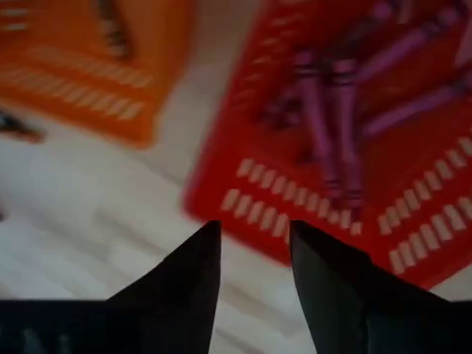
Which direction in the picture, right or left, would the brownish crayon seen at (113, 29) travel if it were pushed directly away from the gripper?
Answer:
left
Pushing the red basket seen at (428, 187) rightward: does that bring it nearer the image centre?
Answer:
no
